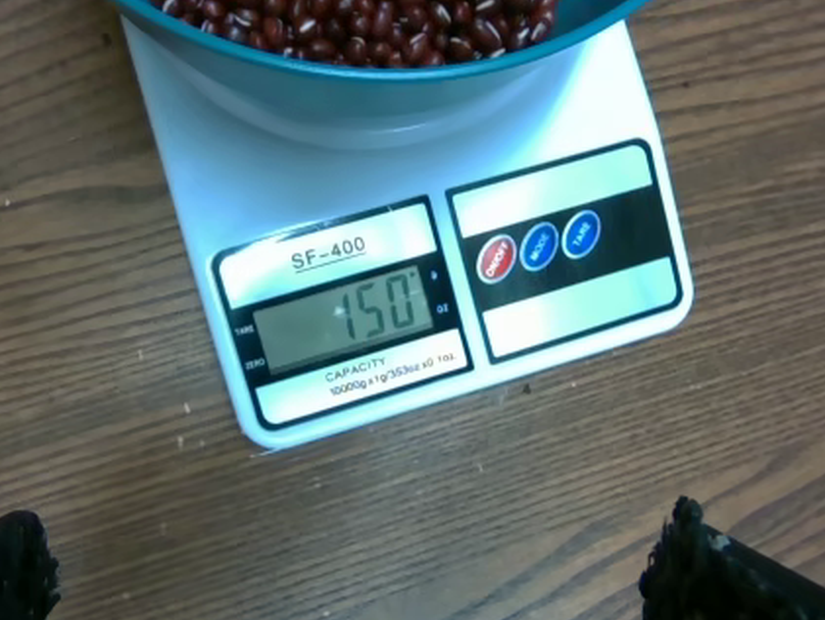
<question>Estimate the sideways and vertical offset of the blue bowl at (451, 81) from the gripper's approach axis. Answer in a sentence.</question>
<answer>It's 1.7 cm to the right and 6.1 cm up.</answer>
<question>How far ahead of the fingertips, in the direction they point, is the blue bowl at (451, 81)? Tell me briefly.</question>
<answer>5.4 cm along the approach axis.</answer>
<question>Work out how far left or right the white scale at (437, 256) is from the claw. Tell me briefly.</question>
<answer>2.3 cm to the right or so.</answer>
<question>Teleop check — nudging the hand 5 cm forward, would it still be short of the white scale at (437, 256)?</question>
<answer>Yes</answer>
